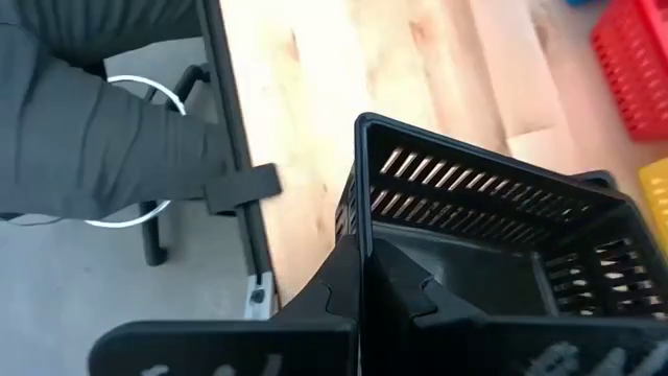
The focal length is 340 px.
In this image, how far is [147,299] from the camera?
2.876 ft

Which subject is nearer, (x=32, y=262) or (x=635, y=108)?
(x=635, y=108)

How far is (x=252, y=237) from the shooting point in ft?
0.901

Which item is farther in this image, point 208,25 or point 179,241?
point 179,241

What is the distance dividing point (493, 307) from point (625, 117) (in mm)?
194

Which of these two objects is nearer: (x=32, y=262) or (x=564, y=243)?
(x=564, y=243)

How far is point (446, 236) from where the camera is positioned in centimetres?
19.0

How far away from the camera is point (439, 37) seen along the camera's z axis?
27.7cm

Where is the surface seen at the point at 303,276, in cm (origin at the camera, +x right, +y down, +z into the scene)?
(-2.3, 7.0, 27.1)

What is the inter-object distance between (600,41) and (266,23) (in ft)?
0.877

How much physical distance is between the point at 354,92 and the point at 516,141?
5.29 inches

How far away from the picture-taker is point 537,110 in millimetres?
264

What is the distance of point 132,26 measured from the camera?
0.552 metres

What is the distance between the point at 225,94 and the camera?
290 millimetres

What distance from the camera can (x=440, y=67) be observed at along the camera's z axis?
0.275m

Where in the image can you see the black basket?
(470, 251)

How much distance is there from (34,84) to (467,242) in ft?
1.783

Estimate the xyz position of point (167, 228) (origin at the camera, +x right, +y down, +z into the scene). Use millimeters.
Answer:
(-440, 104, 902)
